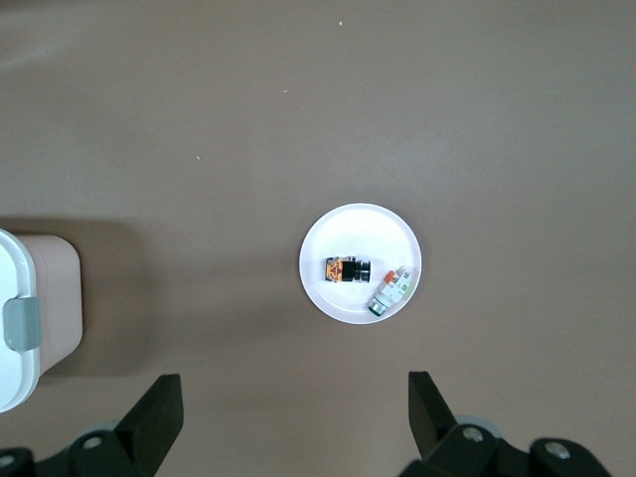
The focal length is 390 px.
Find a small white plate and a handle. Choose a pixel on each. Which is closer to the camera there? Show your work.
Small white plate: at (359, 228), depth: about 59.1 cm
Handle: at (19, 328), depth: about 46.0 cm
Depths: 46.0 < 59.1
Answer: handle
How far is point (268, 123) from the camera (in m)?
0.58
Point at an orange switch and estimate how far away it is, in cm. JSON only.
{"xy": [347, 269], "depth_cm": 57.2}
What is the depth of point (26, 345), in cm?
46.2
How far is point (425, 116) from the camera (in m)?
0.58
